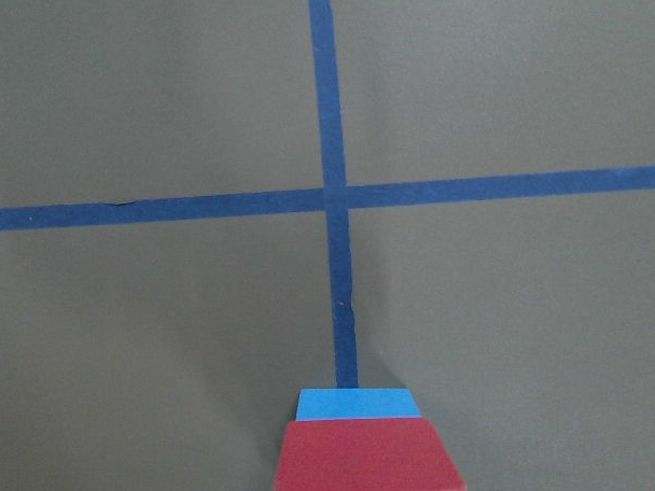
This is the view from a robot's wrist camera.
A string stretched from the spot at x=204, y=85 to the spot at x=379, y=162 would measure 3.3 inches.
The spot at x=379, y=162 lies at roughly 8.7 inches from the camera.
The depth of the spot at x=3, y=392 is 9.0 inches.
The distance from the camera to the spot at x=505, y=354 comes out to 8.8 inches.
